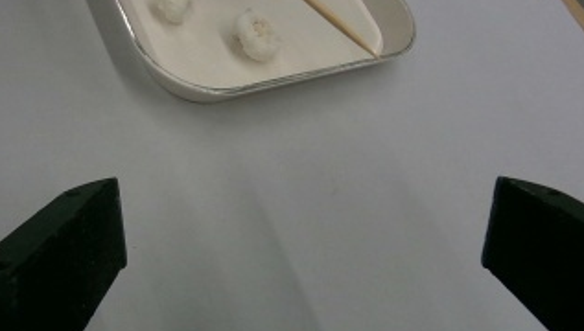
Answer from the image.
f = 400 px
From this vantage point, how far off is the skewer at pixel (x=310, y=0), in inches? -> 8.4 in
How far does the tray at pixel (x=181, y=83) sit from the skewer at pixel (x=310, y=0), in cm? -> 10.5 cm
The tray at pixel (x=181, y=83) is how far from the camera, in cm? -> 14.0 cm
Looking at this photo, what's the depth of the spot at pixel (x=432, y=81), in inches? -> 9.2 in
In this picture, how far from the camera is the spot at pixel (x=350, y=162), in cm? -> 18.4 cm
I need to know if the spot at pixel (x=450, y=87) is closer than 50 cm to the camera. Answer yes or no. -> Yes
